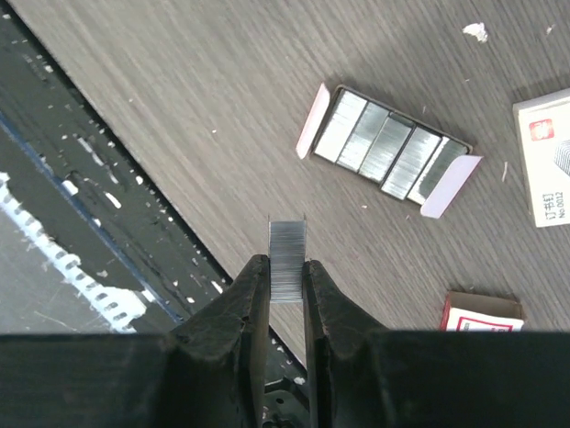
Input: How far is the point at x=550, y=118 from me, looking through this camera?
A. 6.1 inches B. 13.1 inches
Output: A
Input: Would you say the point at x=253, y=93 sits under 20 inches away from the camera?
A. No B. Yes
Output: B
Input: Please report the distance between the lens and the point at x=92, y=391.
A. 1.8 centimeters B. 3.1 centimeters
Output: B
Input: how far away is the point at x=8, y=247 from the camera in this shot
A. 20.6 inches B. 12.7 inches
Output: B
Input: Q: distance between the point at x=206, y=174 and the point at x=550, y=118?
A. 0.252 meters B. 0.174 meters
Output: B
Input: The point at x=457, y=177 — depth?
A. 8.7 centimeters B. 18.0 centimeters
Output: B
